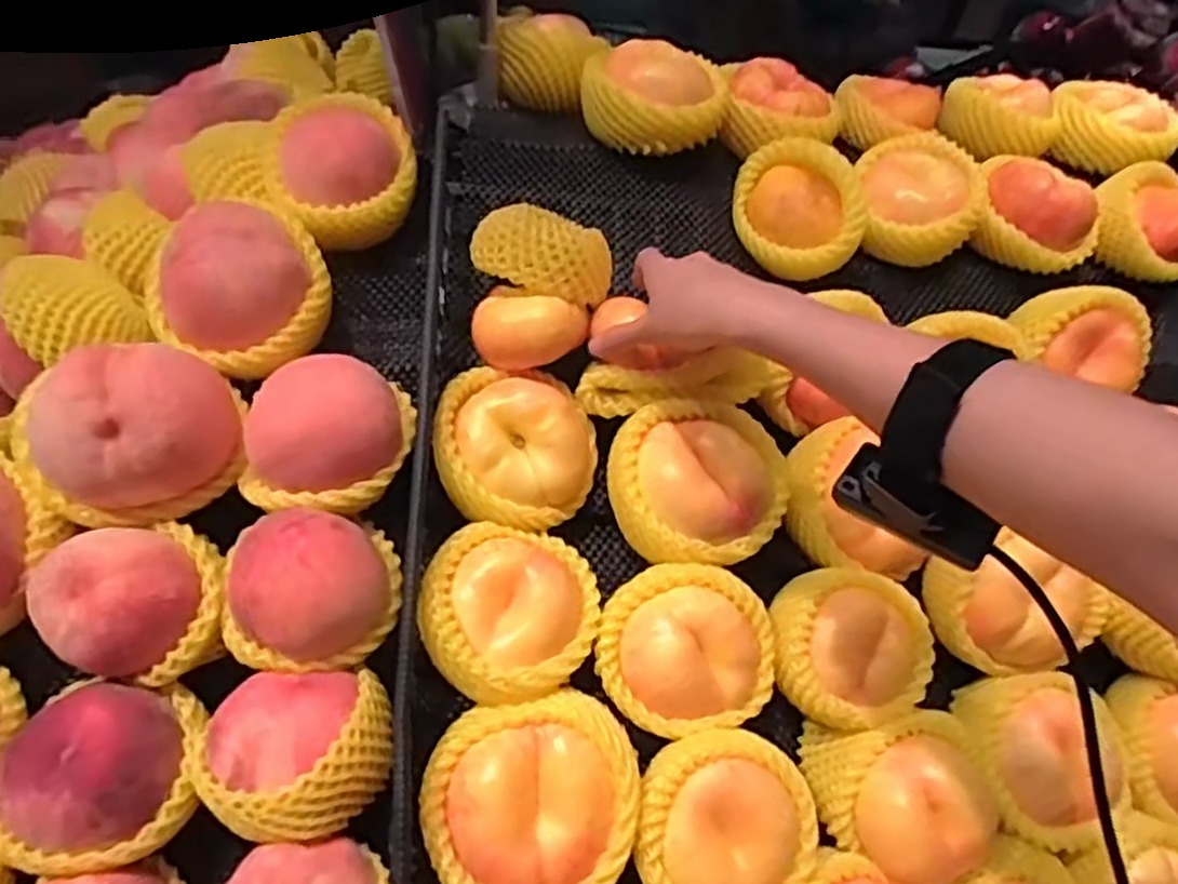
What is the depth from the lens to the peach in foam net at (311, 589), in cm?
42.8
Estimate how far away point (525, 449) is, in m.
0.462
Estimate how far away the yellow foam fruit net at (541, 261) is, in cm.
48.3
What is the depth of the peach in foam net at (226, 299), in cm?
48.5
